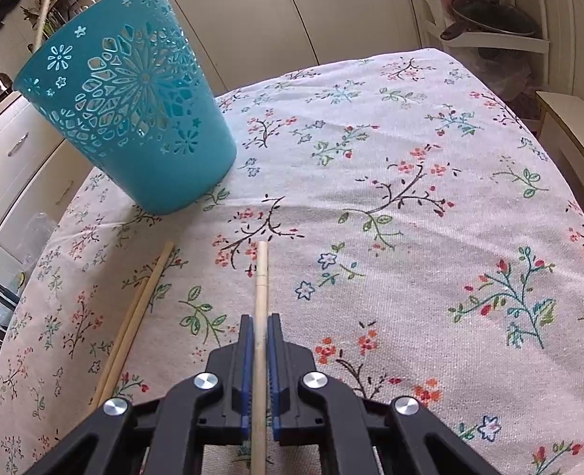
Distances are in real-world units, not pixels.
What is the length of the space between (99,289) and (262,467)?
0.177 meters

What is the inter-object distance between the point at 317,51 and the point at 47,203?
122.1 centimetres

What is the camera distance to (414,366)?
0.094m

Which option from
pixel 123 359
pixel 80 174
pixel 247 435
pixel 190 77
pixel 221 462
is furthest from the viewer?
pixel 80 174

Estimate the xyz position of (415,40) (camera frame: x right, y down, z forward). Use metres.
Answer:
(0.413, -0.634, 0.722)

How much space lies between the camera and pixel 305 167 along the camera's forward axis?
189 mm

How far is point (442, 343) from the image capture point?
3.79 inches

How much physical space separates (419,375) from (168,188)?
18.9 centimetres

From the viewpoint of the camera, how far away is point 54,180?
3.099 ft

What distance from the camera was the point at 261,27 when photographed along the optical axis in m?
0.779

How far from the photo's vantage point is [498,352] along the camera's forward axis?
0.084 meters

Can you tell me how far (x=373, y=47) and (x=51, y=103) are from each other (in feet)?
3.116

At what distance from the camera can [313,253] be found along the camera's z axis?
14.4cm

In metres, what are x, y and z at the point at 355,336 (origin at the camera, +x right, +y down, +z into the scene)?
(0.026, 0.039, 0.111)

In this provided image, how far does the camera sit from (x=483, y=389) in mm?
78

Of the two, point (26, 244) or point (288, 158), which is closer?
point (288, 158)

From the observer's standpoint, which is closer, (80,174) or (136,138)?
(136,138)

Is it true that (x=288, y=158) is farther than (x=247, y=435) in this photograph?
Yes

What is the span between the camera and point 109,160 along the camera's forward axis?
16.2 centimetres

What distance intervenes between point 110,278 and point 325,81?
264 millimetres

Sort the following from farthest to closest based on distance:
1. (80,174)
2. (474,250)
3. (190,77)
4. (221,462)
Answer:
1. (80,174)
2. (190,77)
3. (474,250)
4. (221,462)

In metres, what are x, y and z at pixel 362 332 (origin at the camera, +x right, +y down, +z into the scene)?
(0.029, 0.037, 0.110)

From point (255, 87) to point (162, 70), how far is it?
18.5 centimetres
